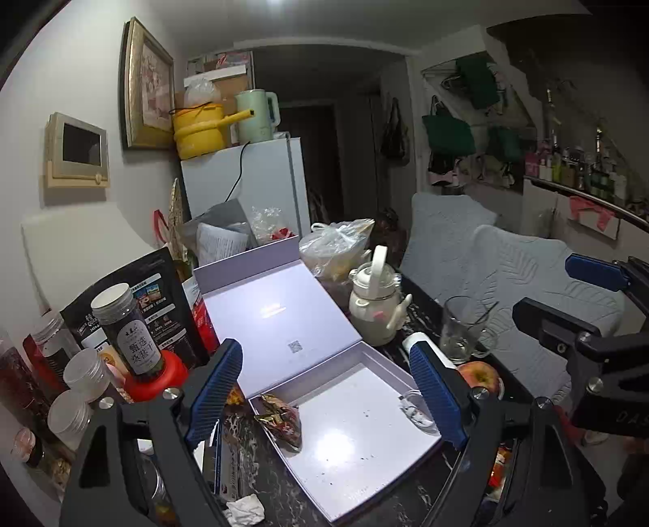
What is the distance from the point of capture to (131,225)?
54.3cm

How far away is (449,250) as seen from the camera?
809 mm

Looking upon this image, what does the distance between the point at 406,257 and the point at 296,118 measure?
3.231 m

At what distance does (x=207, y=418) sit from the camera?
0.071m

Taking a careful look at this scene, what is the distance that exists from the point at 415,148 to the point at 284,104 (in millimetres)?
2460

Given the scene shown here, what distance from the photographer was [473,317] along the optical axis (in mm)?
387

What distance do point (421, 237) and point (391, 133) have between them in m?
1.520

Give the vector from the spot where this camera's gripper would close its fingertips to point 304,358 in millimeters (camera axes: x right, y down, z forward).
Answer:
(-29, 100, 253)

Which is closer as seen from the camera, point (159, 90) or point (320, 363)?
point (320, 363)

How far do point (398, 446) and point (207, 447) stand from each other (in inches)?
10.21

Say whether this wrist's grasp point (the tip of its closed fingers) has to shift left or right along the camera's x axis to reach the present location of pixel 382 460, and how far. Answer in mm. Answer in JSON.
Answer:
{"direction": "right", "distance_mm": 81}

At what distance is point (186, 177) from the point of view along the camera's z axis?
844 millimetres

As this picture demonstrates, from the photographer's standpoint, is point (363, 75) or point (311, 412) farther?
point (363, 75)

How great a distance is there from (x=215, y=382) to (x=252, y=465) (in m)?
0.309

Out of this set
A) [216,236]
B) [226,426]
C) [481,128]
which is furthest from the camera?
[481,128]

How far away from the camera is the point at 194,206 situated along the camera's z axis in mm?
903

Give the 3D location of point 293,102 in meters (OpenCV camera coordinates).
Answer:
(-0.447, -2.575, 3.081)

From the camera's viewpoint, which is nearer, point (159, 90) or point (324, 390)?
point (324, 390)

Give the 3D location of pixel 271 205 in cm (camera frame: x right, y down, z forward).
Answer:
(-21.4, -28.6, 99.7)

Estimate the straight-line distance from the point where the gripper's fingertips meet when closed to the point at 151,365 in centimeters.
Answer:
24.8

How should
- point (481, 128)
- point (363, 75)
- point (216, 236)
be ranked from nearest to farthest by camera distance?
point (216, 236) < point (481, 128) < point (363, 75)

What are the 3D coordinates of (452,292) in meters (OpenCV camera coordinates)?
(0.440, 0.062, 0.771)

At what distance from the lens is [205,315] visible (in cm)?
45.1

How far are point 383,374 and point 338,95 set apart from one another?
12.500 ft

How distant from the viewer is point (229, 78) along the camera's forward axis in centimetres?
83.9

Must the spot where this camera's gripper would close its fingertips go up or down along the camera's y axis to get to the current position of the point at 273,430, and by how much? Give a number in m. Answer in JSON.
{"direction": "down", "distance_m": 0.172}

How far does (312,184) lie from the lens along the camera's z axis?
3.692 metres
